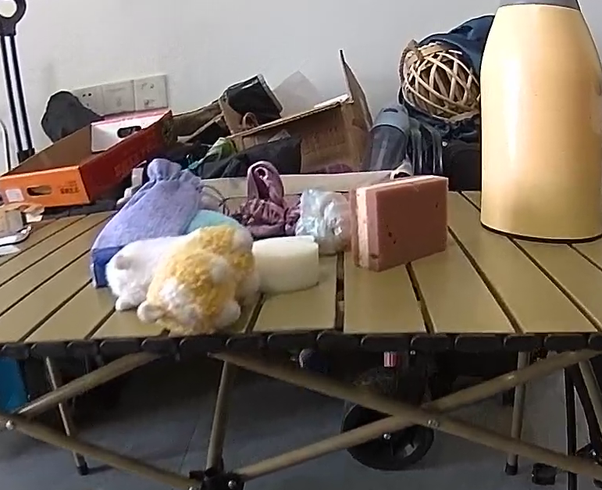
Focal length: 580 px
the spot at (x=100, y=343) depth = 39 centimetres
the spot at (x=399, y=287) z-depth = 45 centimetres
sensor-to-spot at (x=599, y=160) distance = 56 centimetres
